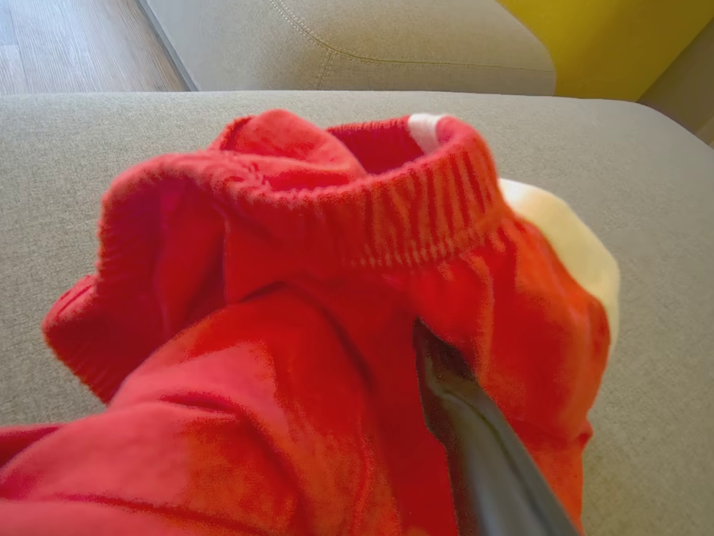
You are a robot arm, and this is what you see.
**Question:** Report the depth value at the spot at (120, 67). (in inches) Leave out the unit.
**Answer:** 32.7

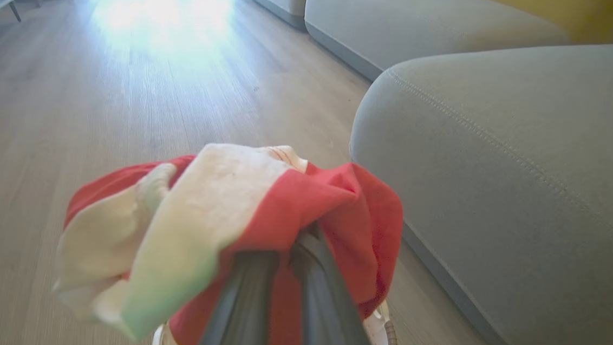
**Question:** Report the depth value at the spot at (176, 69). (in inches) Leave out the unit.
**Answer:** 46.7

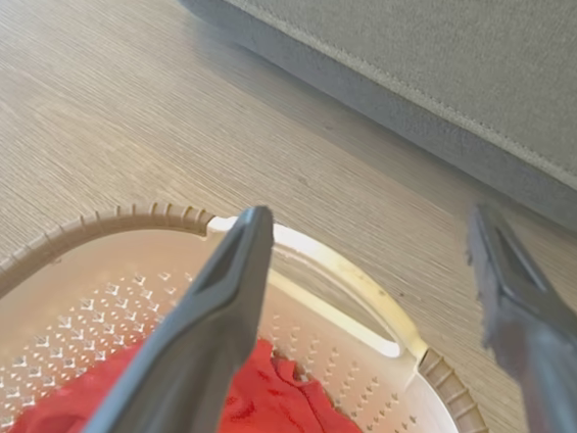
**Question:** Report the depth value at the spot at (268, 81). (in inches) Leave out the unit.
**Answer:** 19.9

